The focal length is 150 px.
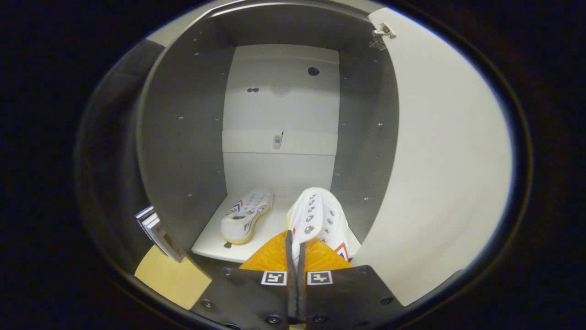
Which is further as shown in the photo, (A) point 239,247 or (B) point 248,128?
(B) point 248,128

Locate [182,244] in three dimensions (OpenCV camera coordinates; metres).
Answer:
(-0.203, 0.150, 0.175)

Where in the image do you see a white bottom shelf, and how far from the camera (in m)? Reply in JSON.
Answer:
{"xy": [210, 245], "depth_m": 0.223}

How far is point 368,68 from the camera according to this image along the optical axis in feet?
0.69

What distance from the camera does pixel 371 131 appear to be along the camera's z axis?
241mm

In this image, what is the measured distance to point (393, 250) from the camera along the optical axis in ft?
0.49

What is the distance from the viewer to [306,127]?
0.41 metres

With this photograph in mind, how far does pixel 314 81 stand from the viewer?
0.38 meters

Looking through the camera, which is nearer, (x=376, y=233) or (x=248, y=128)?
(x=376, y=233)

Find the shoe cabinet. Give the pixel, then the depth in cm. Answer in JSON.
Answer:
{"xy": [183, 137], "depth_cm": 20.5}

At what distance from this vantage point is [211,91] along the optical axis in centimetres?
27.0

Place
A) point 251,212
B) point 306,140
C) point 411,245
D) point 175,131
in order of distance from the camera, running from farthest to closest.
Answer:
point 306,140
point 251,212
point 175,131
point 411,245

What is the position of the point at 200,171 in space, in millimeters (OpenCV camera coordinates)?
(-209, 2, 277)

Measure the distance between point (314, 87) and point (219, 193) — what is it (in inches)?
17.71

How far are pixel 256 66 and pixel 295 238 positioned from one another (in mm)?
503

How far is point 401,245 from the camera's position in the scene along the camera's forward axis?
136 mm

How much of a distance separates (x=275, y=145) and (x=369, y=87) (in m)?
0.30

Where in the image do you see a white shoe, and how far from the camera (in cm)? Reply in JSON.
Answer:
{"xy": [246, 215], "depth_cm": 27.7}

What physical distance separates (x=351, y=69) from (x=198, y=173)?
18.47 inches

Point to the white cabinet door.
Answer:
[439,174]

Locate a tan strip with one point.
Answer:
[171, 277]

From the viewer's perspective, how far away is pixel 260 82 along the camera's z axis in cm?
36.0
